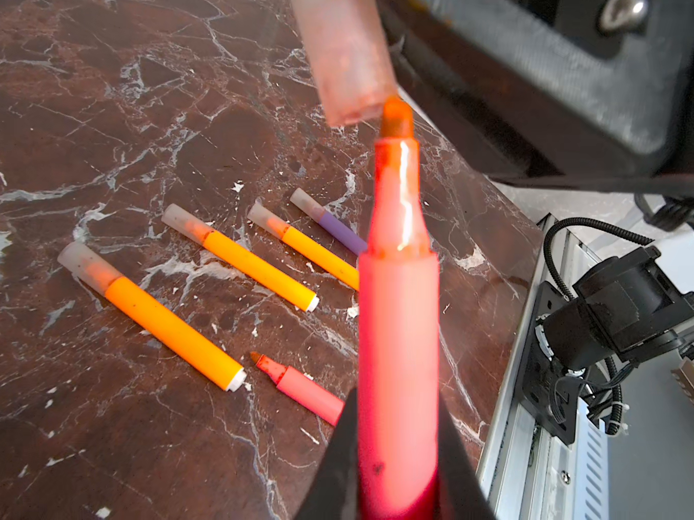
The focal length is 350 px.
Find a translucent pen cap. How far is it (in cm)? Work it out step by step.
Location: (176, 215)
Edge pixels: (165, 210), (206, 236)
Span in pixels = sqrt((206 - 165)^2 + (236 - 210)^2) = 49 px
True span ≈ 3.5 cm
Distance from the camera = focal length * true span / span in pixels = 350 * 3.5 / 49 = 25.0 cm
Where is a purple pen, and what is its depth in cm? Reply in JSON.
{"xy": [315, 211], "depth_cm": 34.6}
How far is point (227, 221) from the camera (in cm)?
30.0
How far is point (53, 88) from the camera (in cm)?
29.0
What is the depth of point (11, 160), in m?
0.24
